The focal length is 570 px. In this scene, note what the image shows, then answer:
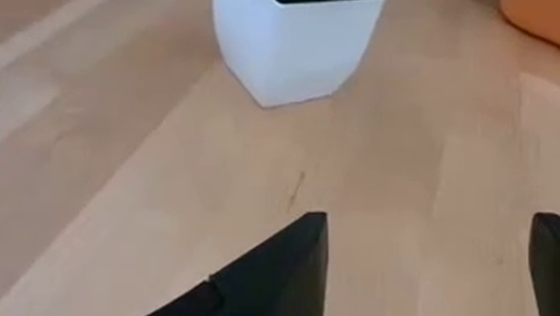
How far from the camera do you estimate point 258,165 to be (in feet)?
0.906

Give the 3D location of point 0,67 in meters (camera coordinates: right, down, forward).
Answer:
(-0.133, -0.044, 0.294)

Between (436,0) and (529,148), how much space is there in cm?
18.6

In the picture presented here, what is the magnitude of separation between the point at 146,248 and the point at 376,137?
138 mm

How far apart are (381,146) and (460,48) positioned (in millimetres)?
151

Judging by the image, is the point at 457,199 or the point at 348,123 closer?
the point at 457,199

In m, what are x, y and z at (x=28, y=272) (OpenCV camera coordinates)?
(-0.087, 0.040, 0.215)

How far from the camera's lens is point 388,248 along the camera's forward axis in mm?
251

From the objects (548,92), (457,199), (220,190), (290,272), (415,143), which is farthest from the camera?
(548,92)

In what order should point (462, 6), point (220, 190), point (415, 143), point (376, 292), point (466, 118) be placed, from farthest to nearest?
1. point (462, 6)
2. point (466, 118)
3. point (415, 143)
4. point (220, 190)
5. point (376, 292)

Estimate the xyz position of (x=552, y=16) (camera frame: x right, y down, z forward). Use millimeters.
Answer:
(220, -115, 431)

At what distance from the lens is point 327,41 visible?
28.9cm

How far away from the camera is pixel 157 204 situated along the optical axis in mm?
248

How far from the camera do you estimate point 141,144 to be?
0.272m

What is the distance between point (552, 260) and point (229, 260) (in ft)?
0.523

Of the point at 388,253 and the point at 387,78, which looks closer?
the point at 388,253

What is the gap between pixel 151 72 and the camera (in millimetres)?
313

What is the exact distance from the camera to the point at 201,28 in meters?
0.355

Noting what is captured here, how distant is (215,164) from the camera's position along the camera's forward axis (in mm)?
272

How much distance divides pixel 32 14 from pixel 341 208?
0.204m

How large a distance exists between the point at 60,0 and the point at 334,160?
0.189 meters

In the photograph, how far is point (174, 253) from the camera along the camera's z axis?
0.758ft

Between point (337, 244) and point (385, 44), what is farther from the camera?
point (385, 44)
